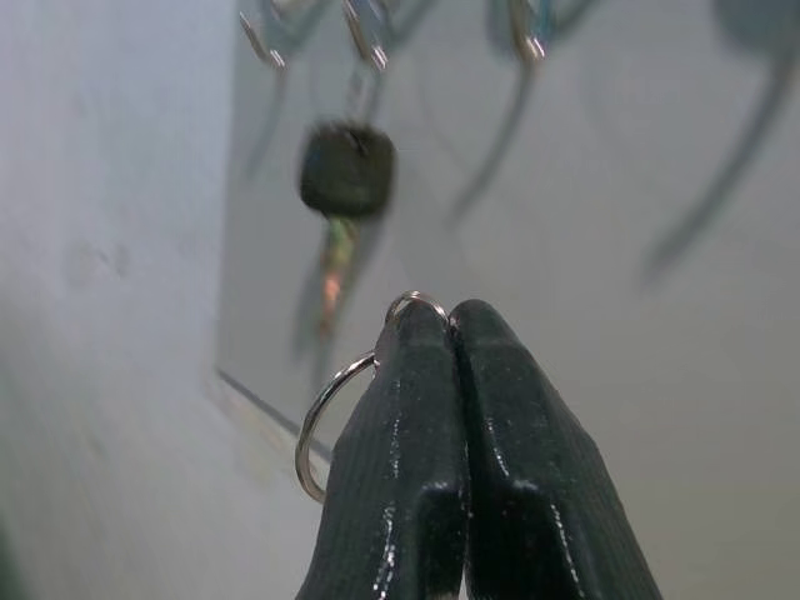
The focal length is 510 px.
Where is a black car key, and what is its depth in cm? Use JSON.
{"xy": [348, 159], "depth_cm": 17.3}
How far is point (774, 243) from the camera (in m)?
0.119
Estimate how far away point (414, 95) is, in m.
0.176
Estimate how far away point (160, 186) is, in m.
0.312
